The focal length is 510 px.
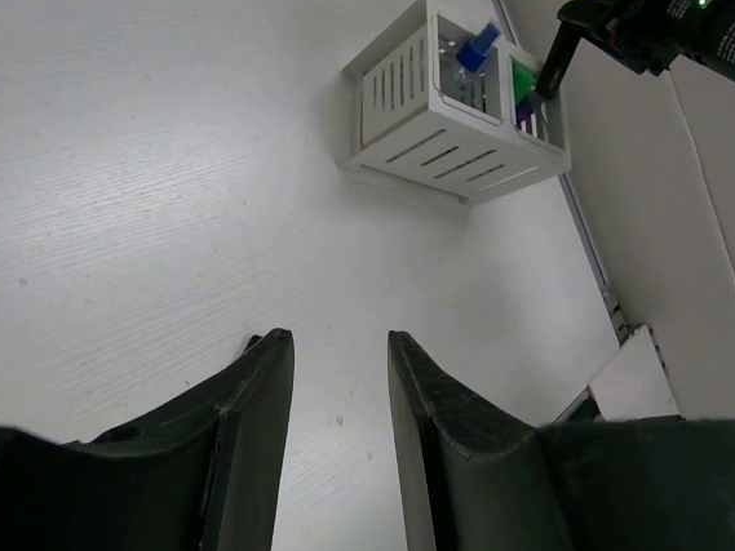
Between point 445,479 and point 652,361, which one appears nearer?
point 445,479

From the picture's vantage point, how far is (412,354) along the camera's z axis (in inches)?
4.64

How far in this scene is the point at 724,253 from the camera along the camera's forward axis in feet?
2.186

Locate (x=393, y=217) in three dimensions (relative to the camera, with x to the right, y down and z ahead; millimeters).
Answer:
(26, -60, 522)

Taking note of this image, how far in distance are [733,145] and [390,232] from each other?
44.8cm

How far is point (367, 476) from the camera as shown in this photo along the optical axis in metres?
0.452

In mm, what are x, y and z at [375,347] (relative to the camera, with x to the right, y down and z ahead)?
(7, 69, 481)

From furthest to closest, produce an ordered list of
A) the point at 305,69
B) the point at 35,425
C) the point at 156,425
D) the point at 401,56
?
the point at 305,69 > the point at 401,56 > the point at 35,425 > the point at 156,425

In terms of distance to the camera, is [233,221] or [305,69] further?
[305,69]

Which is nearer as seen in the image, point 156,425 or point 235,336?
point 156,425

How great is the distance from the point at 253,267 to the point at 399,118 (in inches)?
6.99

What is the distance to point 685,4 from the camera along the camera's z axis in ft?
1.234

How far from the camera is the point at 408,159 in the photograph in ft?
1.568

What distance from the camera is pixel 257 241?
1.406ft

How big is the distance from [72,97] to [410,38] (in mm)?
273

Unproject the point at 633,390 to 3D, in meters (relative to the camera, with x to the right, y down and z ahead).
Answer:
(0.382, 0.165, 0.723)

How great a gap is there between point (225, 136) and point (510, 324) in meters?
0.383

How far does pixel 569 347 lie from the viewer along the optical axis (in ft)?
2.173

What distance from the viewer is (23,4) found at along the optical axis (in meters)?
0.353

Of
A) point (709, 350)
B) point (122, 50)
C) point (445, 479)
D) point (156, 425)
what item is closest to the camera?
point (445, 479)

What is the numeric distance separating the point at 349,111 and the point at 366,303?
195 mm

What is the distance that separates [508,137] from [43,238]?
0.371 m

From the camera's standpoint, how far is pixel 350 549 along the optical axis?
1.411ft
